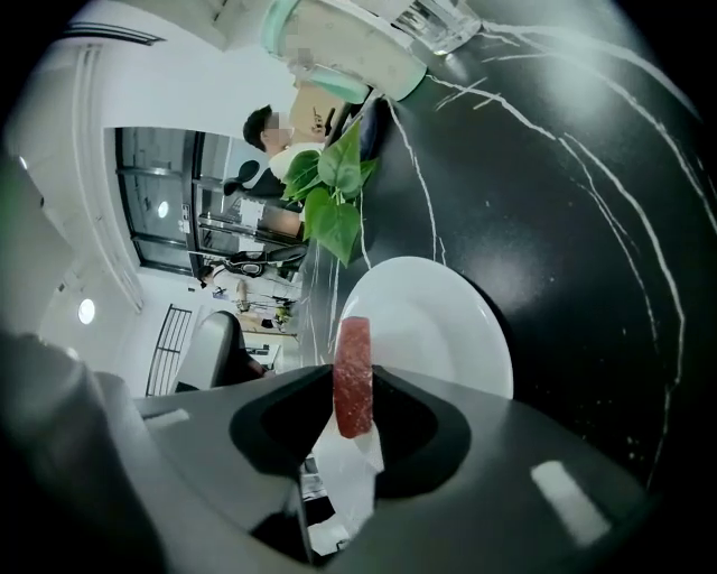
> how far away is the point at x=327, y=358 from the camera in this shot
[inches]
8.8 in
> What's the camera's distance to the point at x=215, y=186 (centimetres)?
224.9 cm
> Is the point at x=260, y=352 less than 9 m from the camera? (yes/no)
yes
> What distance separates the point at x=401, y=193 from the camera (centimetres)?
14.2 cm
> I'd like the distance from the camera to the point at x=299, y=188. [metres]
0.314 m
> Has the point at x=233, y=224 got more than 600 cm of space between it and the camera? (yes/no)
no
